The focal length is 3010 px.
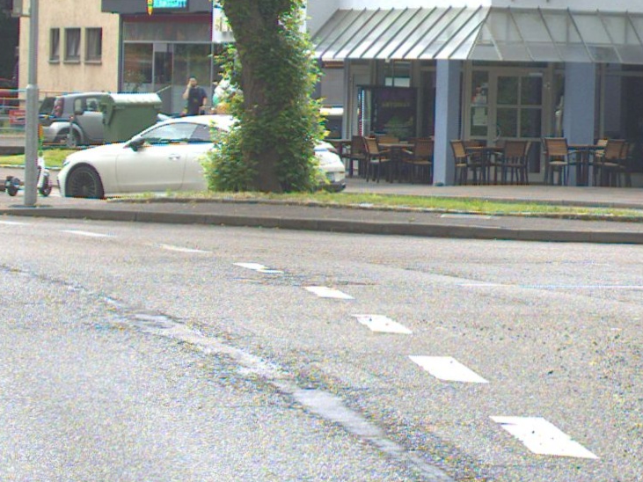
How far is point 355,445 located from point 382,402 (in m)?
1.89

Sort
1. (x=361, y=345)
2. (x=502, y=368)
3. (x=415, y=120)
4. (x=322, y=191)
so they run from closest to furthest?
1. (x=502, y=368)
2. (x=361, y=345)
3. (x=322, y=191)
4. (x=415, y=120)

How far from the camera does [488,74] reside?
6135 centimetres

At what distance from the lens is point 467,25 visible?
57.6 metres

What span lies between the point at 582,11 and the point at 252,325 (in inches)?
1521

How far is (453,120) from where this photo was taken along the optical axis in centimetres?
6353

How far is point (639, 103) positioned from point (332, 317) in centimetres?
4638

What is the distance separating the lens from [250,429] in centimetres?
1322

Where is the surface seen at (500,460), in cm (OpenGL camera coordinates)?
(72, -88, -1215)

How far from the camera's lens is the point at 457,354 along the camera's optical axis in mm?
17102

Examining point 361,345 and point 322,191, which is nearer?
point 361,345

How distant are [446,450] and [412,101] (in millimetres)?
50882

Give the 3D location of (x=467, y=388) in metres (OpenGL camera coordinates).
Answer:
(0.74, -0.74, -15.20)

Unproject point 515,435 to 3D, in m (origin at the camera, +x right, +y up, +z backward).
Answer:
(0.84, -0.84, -13.15)

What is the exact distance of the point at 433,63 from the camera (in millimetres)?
63739

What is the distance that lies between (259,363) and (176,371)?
0.85 m

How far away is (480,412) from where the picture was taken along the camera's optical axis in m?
14.1

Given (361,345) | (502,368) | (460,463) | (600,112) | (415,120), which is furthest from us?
(415,120)

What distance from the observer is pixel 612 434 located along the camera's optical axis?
1337 cm

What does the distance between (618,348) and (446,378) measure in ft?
8.42

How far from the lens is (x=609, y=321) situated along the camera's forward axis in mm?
20298

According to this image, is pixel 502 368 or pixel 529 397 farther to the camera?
pixel 502 368
